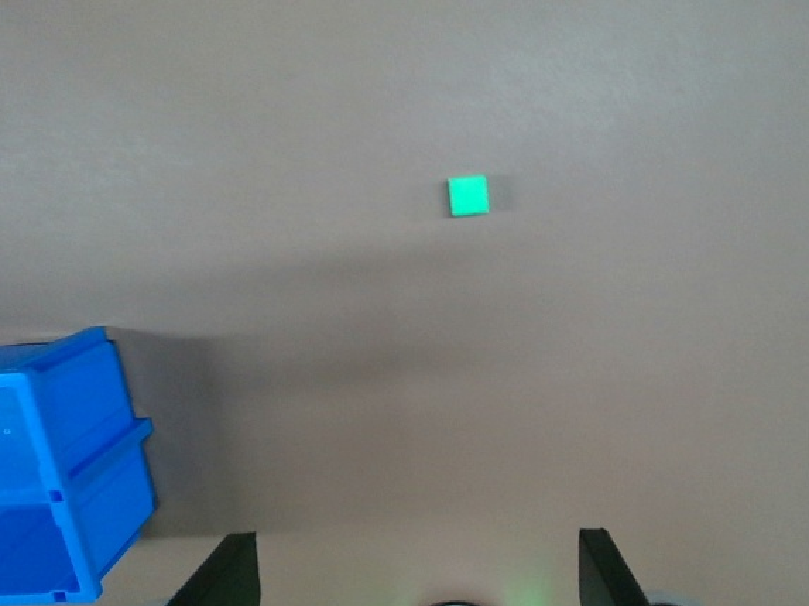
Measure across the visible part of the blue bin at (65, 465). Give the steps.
True span ≈ 27.4 cm
Edges: (77, 334), (77, 602)
Apparent span = 602 - 334 = 268 px
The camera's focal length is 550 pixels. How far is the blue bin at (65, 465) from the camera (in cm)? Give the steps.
Distance from the camera = focal length · true span / apparent span = 550 · 27.4 / 268 = 56.2 cm
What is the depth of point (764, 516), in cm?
66.2
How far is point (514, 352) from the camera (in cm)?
60.8
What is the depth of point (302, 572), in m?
0.715
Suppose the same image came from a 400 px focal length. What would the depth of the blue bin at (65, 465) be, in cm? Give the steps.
Distance from the camera = focal length · true span / apparent span = 400 · 27.4 / 268 = 40.9 cm
